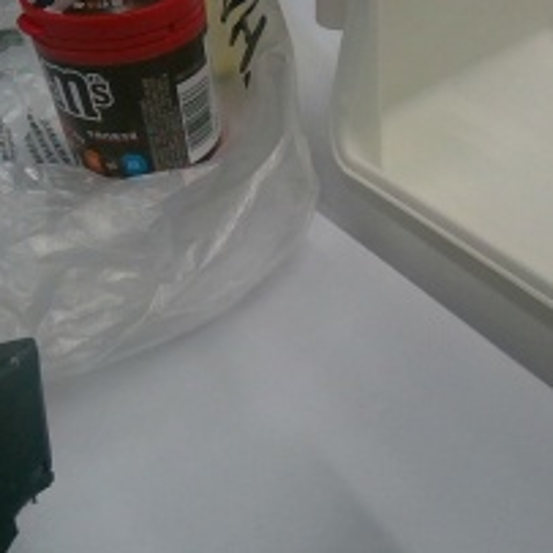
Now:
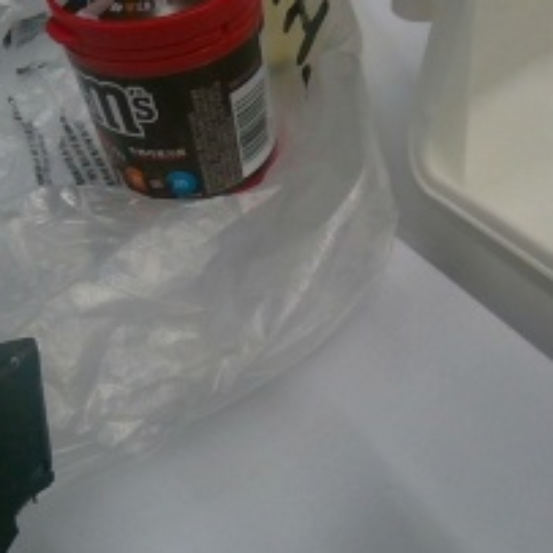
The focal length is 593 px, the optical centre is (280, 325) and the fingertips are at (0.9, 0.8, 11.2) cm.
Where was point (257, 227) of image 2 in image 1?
[196, 194]
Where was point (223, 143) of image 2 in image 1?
[171, 129]
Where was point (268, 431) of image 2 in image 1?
[202, 367]
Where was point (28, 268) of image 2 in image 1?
out of view
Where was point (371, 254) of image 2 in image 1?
[294, 217]
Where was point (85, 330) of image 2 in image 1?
[41, 271]
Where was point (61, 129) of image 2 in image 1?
[27, 125]
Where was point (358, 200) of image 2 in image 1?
[278, 161]
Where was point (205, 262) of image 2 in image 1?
[150, 223]
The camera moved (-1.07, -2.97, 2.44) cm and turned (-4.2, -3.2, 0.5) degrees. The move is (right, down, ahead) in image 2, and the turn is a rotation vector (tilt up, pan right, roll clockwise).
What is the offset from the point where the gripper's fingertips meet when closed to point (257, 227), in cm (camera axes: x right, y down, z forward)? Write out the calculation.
Same point in image 1: (196, 194)
Lens distortion: small
Without the rotation = (196, 194) rotated by (4.2, 3.2, -0.5) degrees = (227, 149)
Parallax in y = 149 − 227 = -78 px
Pixels from centre = 149 − 325 = -176 px
Depth = (focal length × move down − pixels from centre × move ahead) ÷ parallax = (593 × (-2.97) − (-176) × 2.44) ÷ (-78) = (-1761.21 − (-429.44)) ÷ (-78) = -1331.77 ÷ (-78) = 17.1 cm
Right of the camera = (x − centre x) × depth ÷ focal length = (257 − 280) × 17.1 ÷ 593 = -0.7 cm
Down from the camera = (y − centre y) × depth ÷ focal length = (227 − 325) × 17.1 ÷ 593 = -2.8 cm
Offset = (right, down, depth) − fingertips = (-0.7, -2.8, 17.1) − (0.9, 0.8, 11.2) = (-1.6, -3.6, 5.9) cm
Would closing now pinch that exact spot? no
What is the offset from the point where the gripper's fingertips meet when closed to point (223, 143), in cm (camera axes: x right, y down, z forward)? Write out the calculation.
Same point in image 1: (171, 129)
Lens distortion: small
Without the rotation = (171, 129) rotated by (4.2, 3.2, -0.5) degrees = (201, 82)
Parallax in y = 82 − 143 = -61 px
Pixels from centre = 82 − 325 = -243 px
Depth = (focal length × move down − pixels from centre × move ahead) ÷ parallax = (593 × (-2.97) − (-243) × 2.44) ÷ (-61) = (-1761.21 − (-592.92)) ÷ (-61) = -1168.29 ÷ (-61) = 19.2 cm
Right of the camera = (x − centre x) × depth ÷ focal length = (223 − 280) × 19.2 ÷ 593 = -1.8 cm
Down from the camera = (y − centre y) × depth ÷ focal length = (143 − 325) × 19.2 ÷ 593 = -5.9 cm
Offset = (right, down, depth) − fingertips = (-1.8, -5.9, 19.2) − (0.9, 0.8, 11.2) = (-2.7, -6.7, 8.0) cm
Would closing now pinch that exact spot? no
